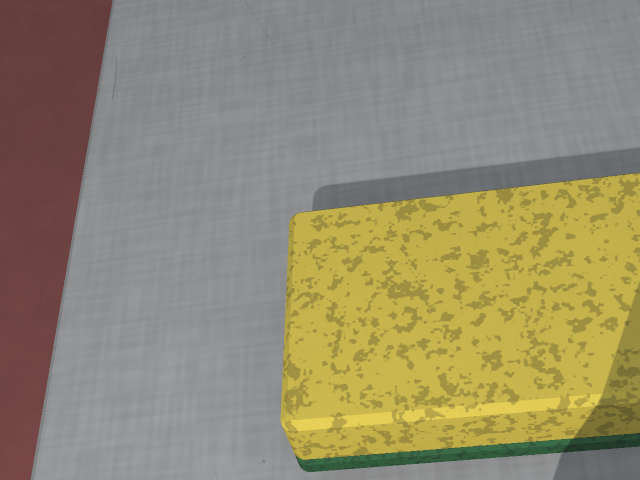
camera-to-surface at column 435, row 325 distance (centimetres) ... 27.1
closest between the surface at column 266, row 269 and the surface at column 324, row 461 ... surface at column 324, row 461
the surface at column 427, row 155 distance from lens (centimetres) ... 34.4
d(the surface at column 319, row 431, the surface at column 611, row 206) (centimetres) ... 10.0
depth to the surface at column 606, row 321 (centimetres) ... 26.2
